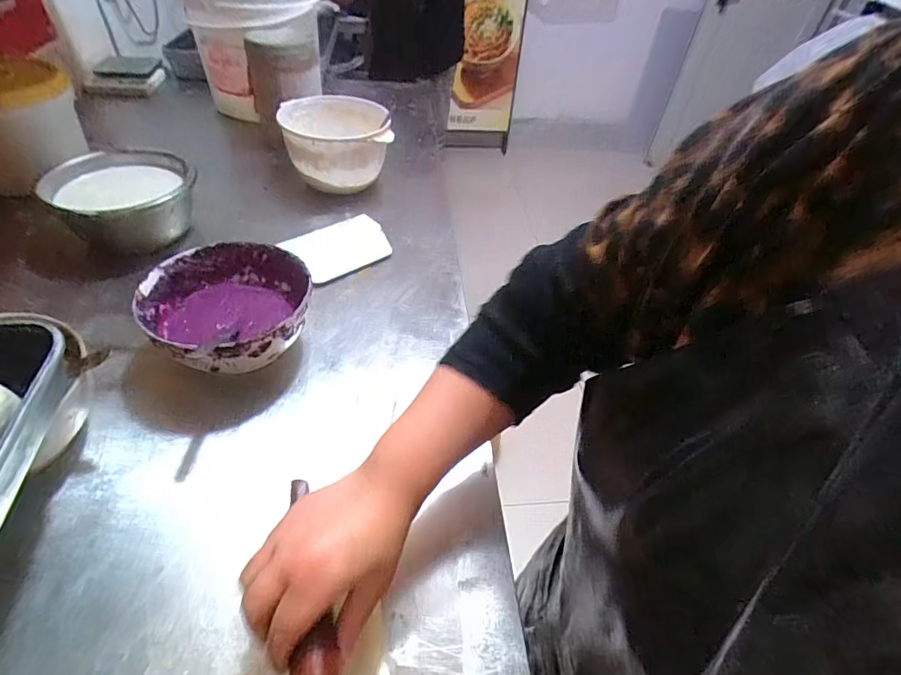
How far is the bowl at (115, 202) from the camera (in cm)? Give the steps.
Opposite edges: (34, 194), (192, 194)
Real size ≈ 23.6 cm
Size in pixels = 192 - 34 = 158 px
Focal length ≈ 460 px
Depth = focal length * real size / size in pixels = 460 * 23.6 / 158 = 68.7 cm
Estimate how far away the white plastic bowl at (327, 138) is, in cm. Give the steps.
Opposite edges: (282, 137), (394, 137)
Real size ≈ 20.5 cm
Size in pixels = 394 - 282 = 112 px
Depth = focal length * real size / size in pixels = 460 * 20.5 / 112 = 84.2 cm
